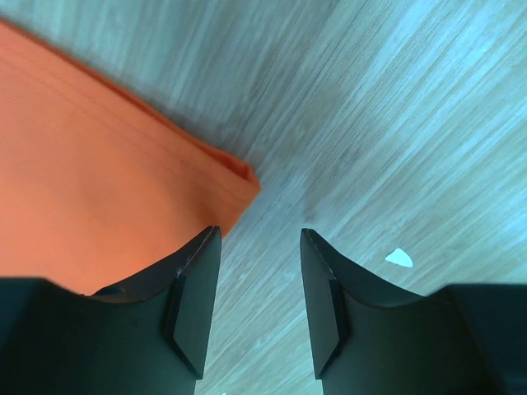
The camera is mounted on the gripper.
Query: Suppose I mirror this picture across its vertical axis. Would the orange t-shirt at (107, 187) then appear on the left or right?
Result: right
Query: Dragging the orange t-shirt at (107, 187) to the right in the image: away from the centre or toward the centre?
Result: toward the centre
